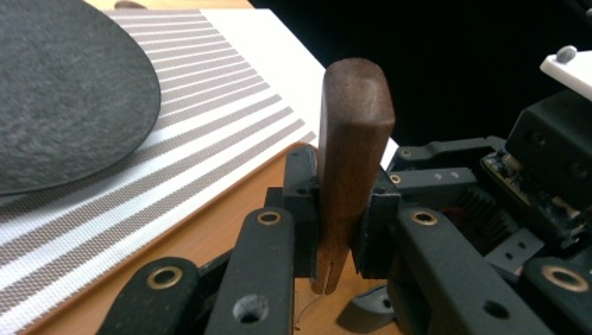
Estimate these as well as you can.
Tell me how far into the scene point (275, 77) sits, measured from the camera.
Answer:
42.6 cm.
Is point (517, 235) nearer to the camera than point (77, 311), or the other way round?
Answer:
Point (517, 235).
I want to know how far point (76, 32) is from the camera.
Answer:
25.9 cm.
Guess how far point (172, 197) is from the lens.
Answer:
24.3 cm.
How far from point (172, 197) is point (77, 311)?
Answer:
9.7 cm.
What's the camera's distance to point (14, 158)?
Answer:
18.4 cm.
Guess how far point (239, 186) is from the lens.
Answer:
27.4 cm.
